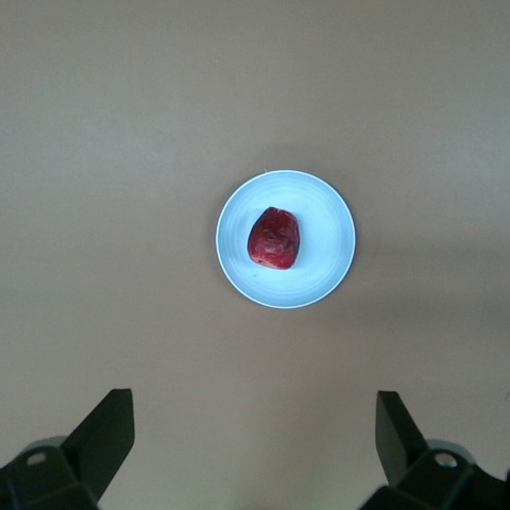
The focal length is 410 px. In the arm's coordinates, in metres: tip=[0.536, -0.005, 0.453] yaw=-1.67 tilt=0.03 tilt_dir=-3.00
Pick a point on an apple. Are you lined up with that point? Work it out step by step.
Apple: at (274, 239)
Spot straight below the gripper: (270, 271)
Error right in the image ≈ 0.006 m
Error up in the image ≈ 0.044 m
Image right, in the arm's axes = (cos(yaw), sin(yaw)) = (cos(-1.67), sin(-1.67)) = (-0.099, -0.995)
Image up, in the arm's axes = (-sin(yaw), cos(yaw)) = (0.995, -0.099)
Move = error right · image right + error up · image up = 0.006 · (-0.099, -0.995) + 0.044 · (0.995, -0.099) = (0.043, -0.010) m
Target = tip + move = (0.536, -0.005) + (0.043, -0.010) = (0.579, -0.015) m
Distance to move = √(0.043² + (-0.010)²) = 0.044 m
Lined up (within 0.02 m)? 0.044 ≥ 0.02, so no
